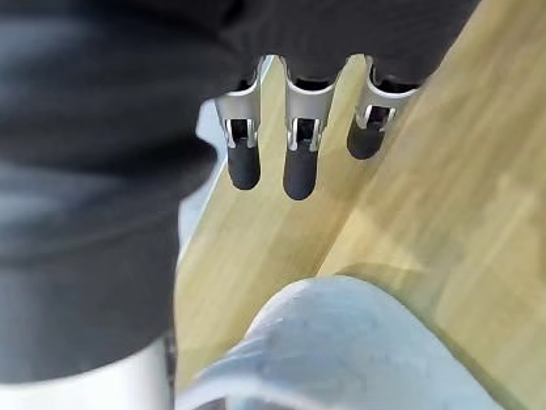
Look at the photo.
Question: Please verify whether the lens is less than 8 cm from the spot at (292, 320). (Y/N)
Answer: N

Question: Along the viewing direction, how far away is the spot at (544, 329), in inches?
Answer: 3.8 in

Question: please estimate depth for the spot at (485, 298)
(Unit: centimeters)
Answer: 11.5 cm

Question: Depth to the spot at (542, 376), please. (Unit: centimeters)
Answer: 9.1 cm

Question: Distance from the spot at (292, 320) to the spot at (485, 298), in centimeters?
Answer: 6.3 cm

